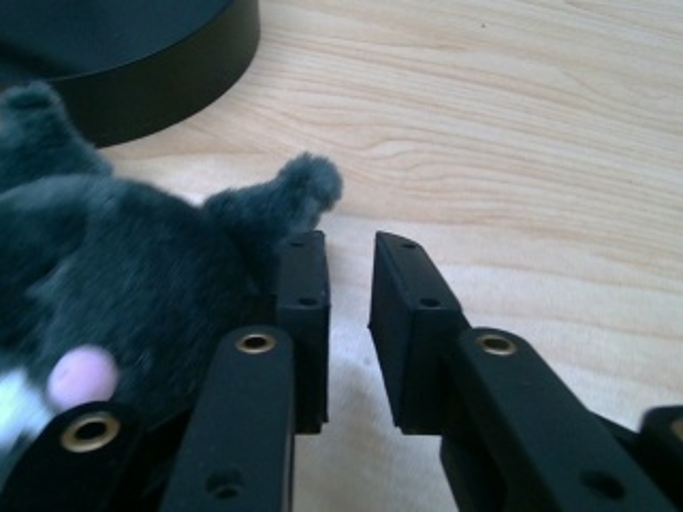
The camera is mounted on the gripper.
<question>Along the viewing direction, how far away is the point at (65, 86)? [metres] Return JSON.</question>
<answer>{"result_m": 0.140}</answer>
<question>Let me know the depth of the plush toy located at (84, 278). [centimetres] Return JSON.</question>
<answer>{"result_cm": 8.2}</answer>
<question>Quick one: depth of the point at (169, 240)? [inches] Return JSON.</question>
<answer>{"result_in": 3.6}</answer>
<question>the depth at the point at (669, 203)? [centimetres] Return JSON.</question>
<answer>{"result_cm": 16.6}</answer>
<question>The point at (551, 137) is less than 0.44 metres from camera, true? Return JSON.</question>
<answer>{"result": true}</answer>
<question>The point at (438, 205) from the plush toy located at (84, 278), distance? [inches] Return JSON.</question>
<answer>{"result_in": 4.4}</answer>
